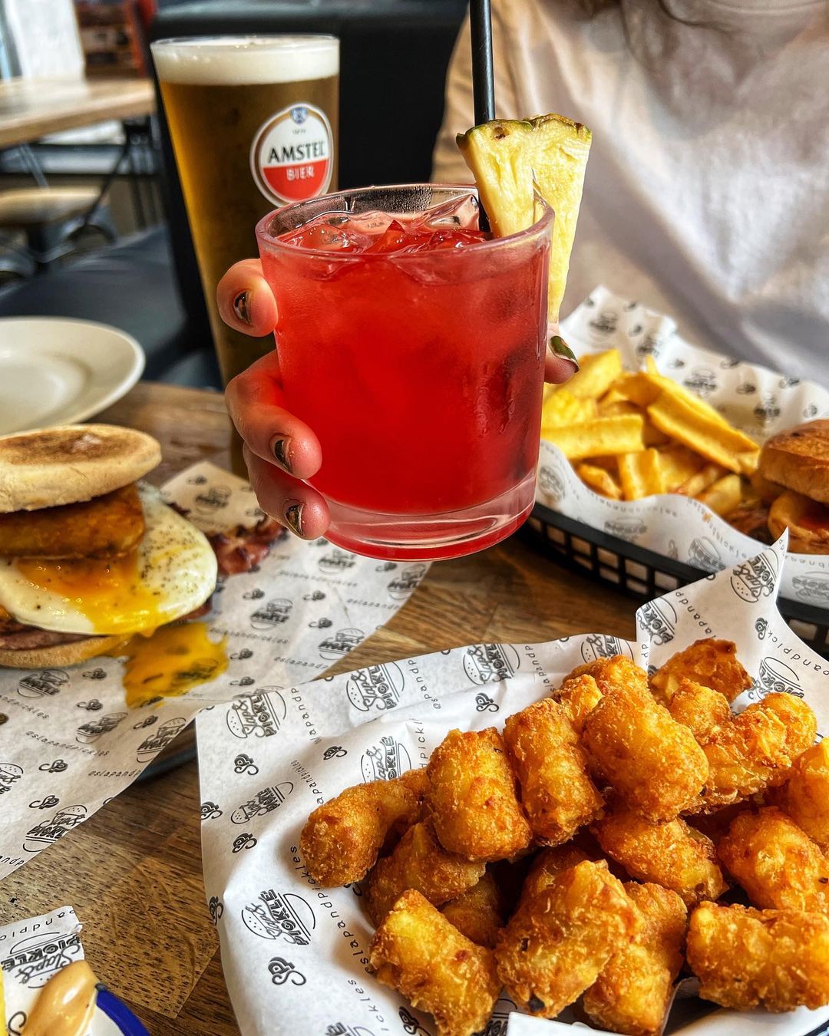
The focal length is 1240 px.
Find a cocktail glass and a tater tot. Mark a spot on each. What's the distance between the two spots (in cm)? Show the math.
Cocktail glass: at (414, 367), depth ~ 33.4 cm
Tater tot: at (564, 938), depth ~ 31.0 cm
Gap in the image plane ~ 15.0 cm
Depth gap = 33.4 - 31.0 = 2.4 cm
Total distance = sqrt(gap in the image plane**2 + depth gap**2) = sqrt(15.0**2 + 2.4**2) = 15.2 cm
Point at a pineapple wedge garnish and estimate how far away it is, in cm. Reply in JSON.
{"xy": [517, 173], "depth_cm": 32.7}
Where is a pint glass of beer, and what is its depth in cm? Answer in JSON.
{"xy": [248, 147], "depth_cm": 50.7}
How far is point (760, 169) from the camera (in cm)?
61.6
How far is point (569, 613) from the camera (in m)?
0.479
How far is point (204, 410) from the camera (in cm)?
67.0
